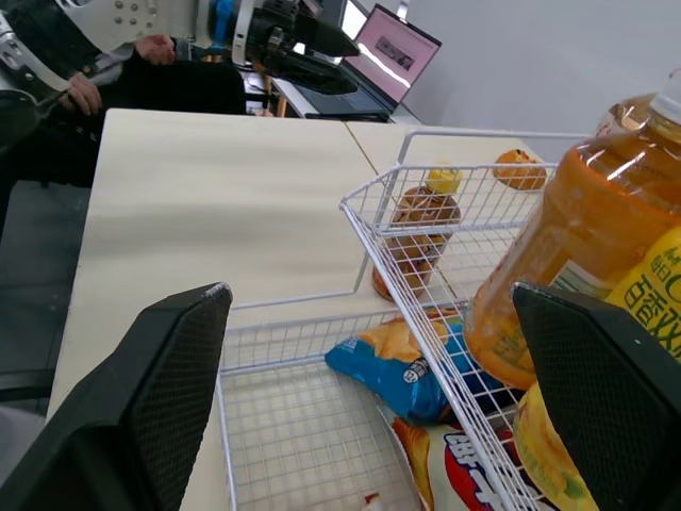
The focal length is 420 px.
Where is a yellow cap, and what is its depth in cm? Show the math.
Pixel: (443, 181)
Opposite edges: (427, 180), (458, 183)
Span in pixels = sqrt((458 - 427)^2 + (183 - 180)^2) = 31 px
Physical span: about 2.8 cm
Depth = focal length * physical span / span in pixels = 420 * 2.8 / 31 = 37.9 cm
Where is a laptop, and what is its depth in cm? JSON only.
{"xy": [398, 50], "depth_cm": 113.5}
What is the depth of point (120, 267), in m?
0.403
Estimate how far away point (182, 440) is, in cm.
7.2
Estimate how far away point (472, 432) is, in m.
0.160
